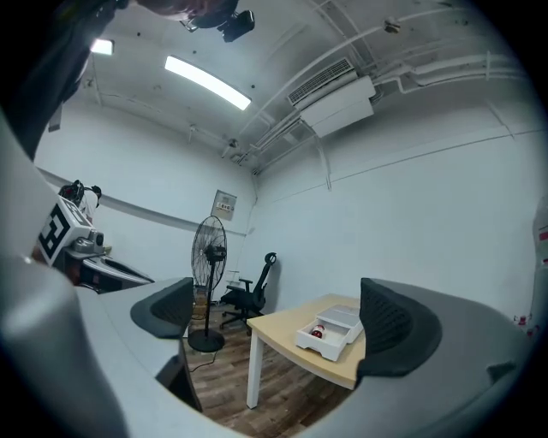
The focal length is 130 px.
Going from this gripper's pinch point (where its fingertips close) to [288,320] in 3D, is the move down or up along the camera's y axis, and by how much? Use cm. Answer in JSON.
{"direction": "down", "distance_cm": 49.6}

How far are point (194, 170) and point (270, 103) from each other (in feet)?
5.698

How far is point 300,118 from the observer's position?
1.655 metres

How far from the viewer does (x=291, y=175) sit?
7.319 feet

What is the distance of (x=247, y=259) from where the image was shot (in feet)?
8.272

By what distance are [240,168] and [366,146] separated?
2.410 m

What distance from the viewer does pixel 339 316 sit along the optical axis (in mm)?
484

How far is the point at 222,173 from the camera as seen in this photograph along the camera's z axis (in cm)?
246.0

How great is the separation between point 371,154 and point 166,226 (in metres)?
3.082

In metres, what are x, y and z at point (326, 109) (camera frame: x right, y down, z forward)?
(0.645, -1.312, 1.244)

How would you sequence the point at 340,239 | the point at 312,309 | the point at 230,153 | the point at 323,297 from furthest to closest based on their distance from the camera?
the point at 230,153, the point at 340,239, the point at 323,297, the point at 312,309

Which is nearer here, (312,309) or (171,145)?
(312,309)

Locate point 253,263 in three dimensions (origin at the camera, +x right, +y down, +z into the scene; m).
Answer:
(-0.372, 0.858, 2.339)

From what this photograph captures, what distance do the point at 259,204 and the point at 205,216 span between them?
3.637 ft

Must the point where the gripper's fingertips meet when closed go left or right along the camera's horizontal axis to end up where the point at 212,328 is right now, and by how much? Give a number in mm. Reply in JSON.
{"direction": "left", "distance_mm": 759}

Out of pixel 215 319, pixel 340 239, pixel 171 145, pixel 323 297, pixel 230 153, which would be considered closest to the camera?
pixel 323 297

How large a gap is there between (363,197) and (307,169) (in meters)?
1.010

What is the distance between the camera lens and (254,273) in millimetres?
2240

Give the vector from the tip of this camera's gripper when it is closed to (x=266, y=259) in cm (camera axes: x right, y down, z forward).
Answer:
(-8.5, 50.4, 155.0)

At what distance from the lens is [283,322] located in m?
0.558

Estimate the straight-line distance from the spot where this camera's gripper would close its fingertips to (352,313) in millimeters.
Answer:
697

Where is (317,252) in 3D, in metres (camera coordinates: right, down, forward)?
(0.526, 0.428, 1.492)

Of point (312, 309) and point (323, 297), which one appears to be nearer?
point (312, 309)

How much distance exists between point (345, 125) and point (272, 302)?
2730 mm

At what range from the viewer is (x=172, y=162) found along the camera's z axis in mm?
1839

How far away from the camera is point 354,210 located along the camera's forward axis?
128.6 centimetres
